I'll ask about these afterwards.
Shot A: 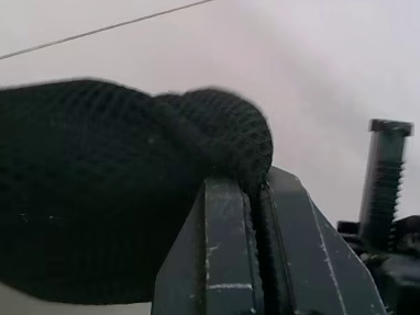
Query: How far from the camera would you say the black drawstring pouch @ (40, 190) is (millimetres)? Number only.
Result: 96
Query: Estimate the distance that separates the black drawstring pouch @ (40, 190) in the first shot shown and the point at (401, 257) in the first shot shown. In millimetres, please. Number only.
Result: 92
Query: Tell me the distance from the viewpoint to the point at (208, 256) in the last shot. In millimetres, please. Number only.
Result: 65
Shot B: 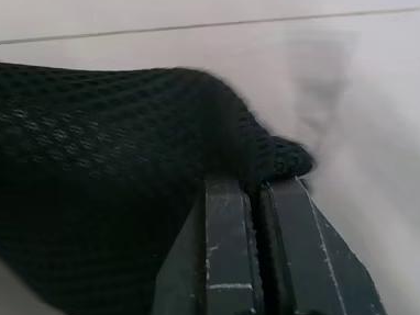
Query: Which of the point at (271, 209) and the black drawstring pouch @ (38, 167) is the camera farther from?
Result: black drawstring pouch @ (38, 167)
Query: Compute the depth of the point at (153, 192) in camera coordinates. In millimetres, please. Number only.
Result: 105
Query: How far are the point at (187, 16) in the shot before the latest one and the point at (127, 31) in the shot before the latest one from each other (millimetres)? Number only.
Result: 49
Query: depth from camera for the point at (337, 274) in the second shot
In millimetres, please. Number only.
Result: 63
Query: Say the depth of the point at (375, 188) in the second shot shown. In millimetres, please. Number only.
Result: 250
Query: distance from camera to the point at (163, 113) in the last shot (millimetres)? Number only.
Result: 115
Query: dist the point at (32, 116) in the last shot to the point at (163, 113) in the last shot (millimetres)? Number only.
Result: 34
